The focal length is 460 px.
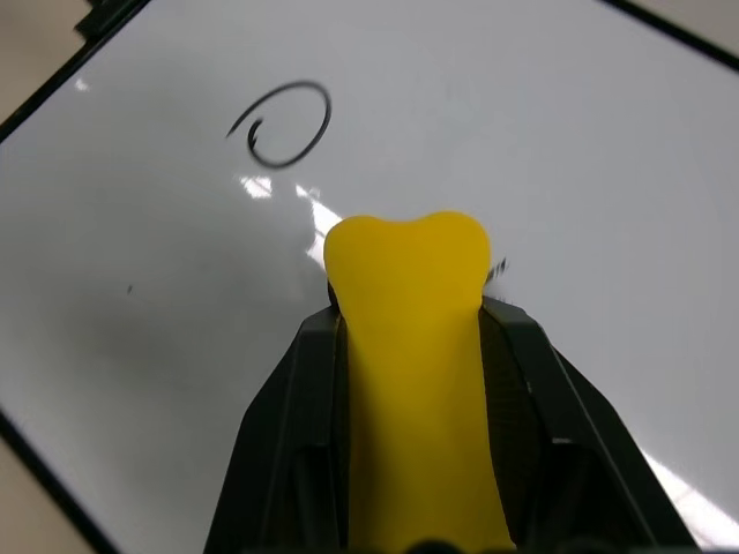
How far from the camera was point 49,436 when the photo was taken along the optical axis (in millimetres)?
114

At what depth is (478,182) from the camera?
0.12 metres

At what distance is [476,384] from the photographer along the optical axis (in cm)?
8.9

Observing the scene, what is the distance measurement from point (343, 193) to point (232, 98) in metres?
0.05

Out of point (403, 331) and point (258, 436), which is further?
point (403, 331)

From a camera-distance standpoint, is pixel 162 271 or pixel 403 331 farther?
pixel 162 271

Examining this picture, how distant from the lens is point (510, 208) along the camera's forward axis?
12.2cm

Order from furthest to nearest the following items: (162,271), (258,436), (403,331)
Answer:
(162,271) → (403,331) → (258,436)

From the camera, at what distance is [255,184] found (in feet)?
0.43

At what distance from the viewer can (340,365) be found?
0.08 meters

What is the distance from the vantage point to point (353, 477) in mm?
85

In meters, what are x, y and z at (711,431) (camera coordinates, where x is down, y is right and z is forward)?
(0.036, 0.081, 0.105)

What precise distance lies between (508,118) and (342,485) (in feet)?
0.35

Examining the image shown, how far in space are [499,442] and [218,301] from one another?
3.09 inches

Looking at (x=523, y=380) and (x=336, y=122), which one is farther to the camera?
(x=336, y=122)

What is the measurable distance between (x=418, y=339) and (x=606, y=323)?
0.178 ft

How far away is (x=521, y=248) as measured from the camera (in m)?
0.12

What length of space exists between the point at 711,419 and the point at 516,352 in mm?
69

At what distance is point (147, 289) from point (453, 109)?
0.327 feet

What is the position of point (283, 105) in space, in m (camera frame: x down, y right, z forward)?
(-0.051, -0.024, 0.135)

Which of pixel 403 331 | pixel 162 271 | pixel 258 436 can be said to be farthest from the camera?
pixel 162 271

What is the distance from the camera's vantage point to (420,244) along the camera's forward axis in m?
0.10

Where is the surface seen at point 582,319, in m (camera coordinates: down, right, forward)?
(0.011, 0.055, 0.113)
